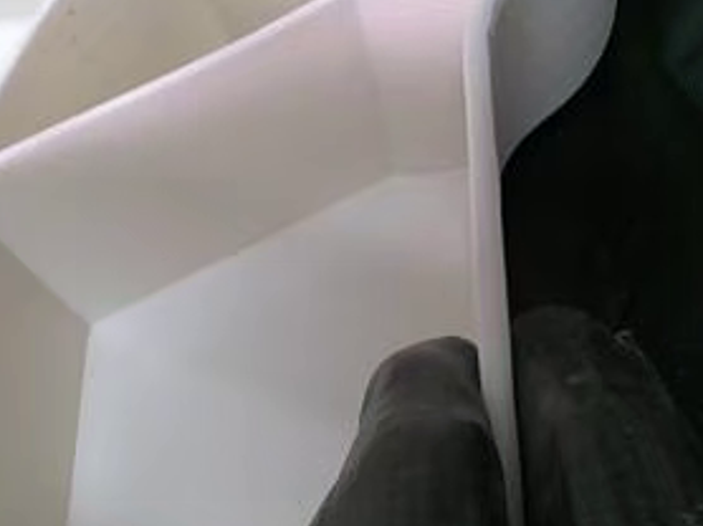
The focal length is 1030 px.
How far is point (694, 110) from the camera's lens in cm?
13.4

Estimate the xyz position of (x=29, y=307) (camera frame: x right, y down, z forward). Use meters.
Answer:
(-0.040, 0.006, 0.132)

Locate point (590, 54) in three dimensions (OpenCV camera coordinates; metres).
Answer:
(0.033, -0.029, 0.142)

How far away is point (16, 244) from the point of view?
129mm

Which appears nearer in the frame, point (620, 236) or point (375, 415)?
point (375, 415)

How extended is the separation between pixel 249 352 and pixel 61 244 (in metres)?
0.027

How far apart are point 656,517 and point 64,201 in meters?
0.086

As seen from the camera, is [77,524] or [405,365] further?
[77,524]

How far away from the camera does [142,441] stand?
13.3 centimetres

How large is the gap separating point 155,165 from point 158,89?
0.036ft

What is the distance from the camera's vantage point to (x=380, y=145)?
0.441ft

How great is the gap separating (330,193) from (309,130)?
13 millimetres

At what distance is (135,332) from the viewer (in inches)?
5.56

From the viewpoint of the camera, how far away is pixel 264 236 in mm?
142

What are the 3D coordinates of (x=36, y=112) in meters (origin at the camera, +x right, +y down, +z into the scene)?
(-0.041, -0.020, 0.138)

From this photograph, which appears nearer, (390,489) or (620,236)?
(390,489)

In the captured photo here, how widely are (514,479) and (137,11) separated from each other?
0.310ft

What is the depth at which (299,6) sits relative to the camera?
0.391 feet

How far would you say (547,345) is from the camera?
0.080 m

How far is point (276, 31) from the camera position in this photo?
0.115 m

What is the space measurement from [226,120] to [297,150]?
0.011 meters
